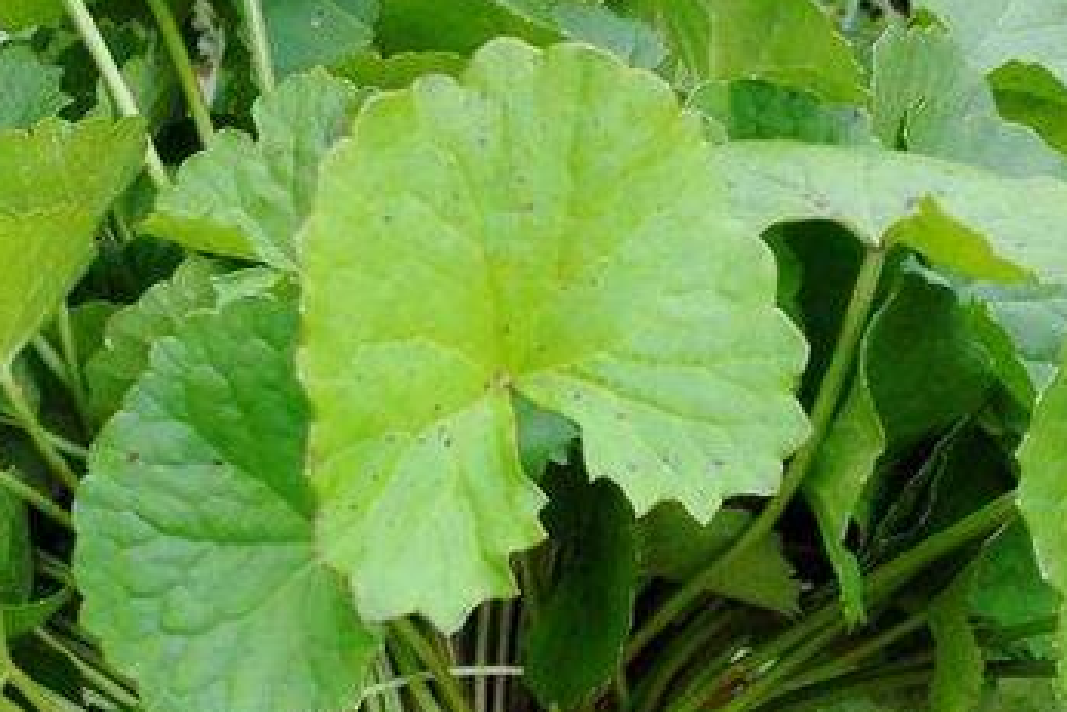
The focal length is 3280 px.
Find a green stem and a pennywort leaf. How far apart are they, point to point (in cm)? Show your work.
Green stem: pixel (797, 460), depth ≈ 44.0 cm
Pennywort leaf: pixel (528, 309), depth ≈ 41.0 cm
Offset across the image ≈ 4.1 cm
Depth offset = 44.0 − 41.0 = 3.0 cm
Distance = √(offset across the image² + depth offset²) = √(4.1² + 3.0²) = 5.1 cm
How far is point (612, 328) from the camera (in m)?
0.41
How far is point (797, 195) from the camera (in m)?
0.41
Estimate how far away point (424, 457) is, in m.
0.40
